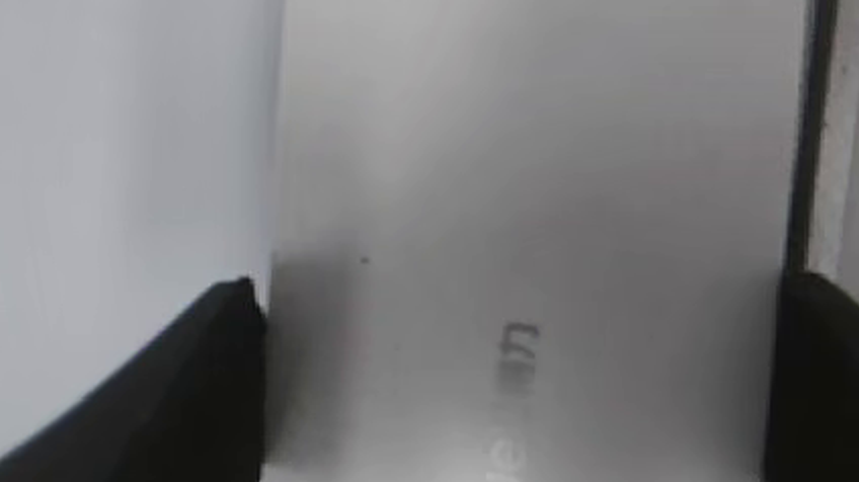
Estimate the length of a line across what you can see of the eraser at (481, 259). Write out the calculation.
Physical size ~ 5.8 cm
Edges: (274, 246), (777, 279)
Apparent size = sqrt((777 - 274)**2 + (279 - 246)**2) = 504 px
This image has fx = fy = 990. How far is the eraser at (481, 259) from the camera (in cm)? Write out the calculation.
Distance = focal length * physical size / apparent size = 990 * 5.8 / 504 = 11.4 cm
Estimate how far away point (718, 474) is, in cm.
11.4
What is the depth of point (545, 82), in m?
0.113
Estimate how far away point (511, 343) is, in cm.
11.3
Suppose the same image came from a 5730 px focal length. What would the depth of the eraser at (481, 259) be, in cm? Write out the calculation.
Distance = focal length * physical size / apparent size = 5730 * 5.8 / 504 = 65.9 cm
